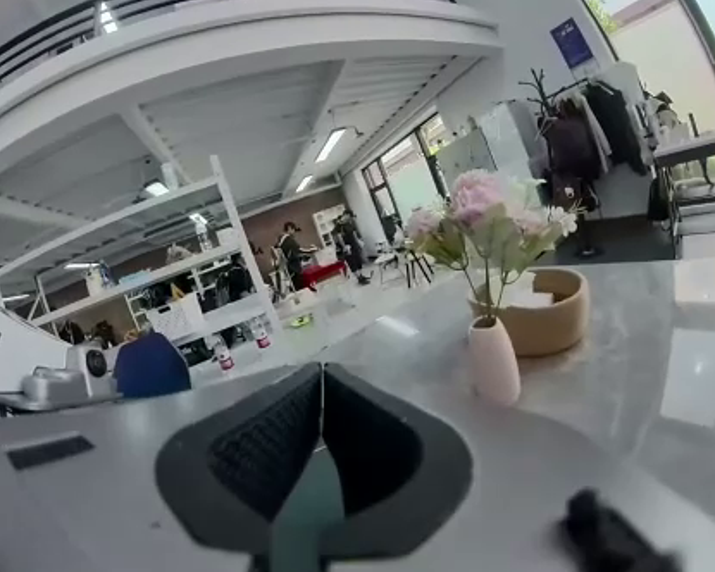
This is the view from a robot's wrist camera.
The camera is separated from the flowers at 490,221 by 0.23 metres.
In this image, the depth of the vase at 493,360 is roughly 0.31 metres.
The camera's distance to the point at 278,116 comes out to 2.70 metres.
The point at 312,307 has a depth from the camera of 2.39 metres.
Of the two, the point at 479,161 and the point at 276,76, the farther is the point at 479,161.
Depth-wise, of the point at 457,16 and the point at 302,55, the nearer is the point at 302,55.
The real-world distance between the vase at 493,360 and the flowers at 490,221 is approximately 0.18 metres.
